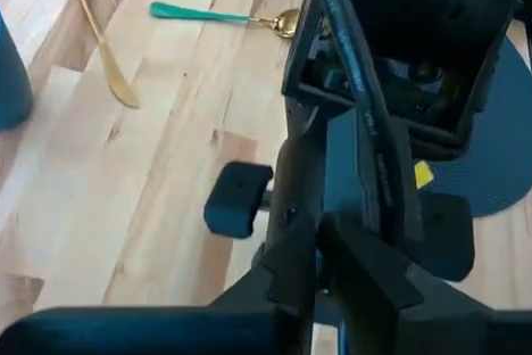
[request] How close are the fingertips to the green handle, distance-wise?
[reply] 0.392 m, roughly.
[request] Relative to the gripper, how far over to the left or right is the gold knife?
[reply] It's 0.181 m to the left.
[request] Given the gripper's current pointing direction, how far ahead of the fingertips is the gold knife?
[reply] 0.275 m from the fingertips.
